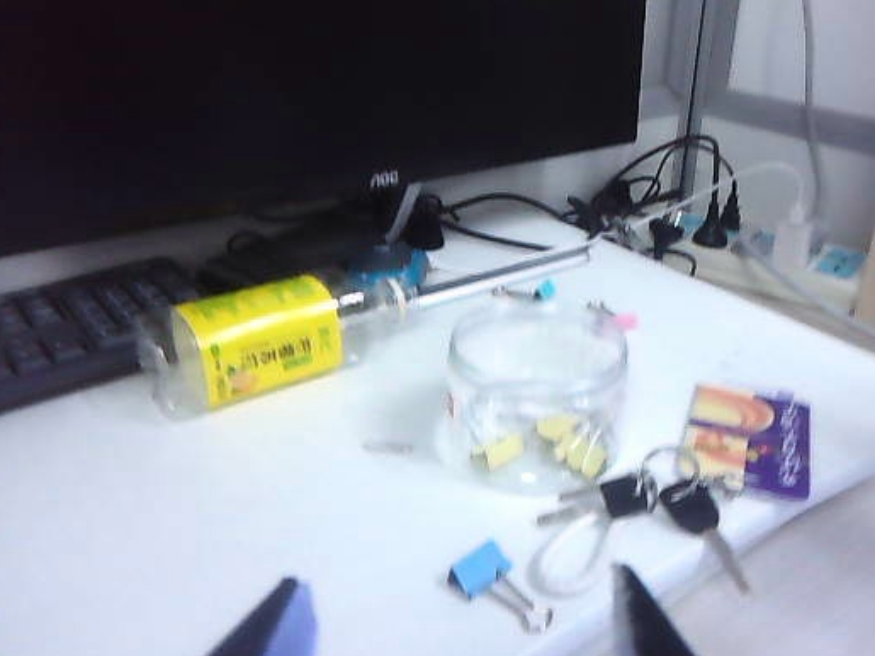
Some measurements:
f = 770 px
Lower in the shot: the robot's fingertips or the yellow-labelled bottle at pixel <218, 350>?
the robot's fingertips
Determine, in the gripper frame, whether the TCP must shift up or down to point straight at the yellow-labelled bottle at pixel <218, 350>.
down
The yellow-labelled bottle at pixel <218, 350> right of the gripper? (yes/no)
no
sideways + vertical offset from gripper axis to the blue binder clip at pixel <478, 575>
left: 18 millimeters and down: 201 millimeters
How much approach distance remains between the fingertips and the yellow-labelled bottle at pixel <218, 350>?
303 millimeters
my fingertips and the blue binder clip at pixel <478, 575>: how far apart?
266 millimeters
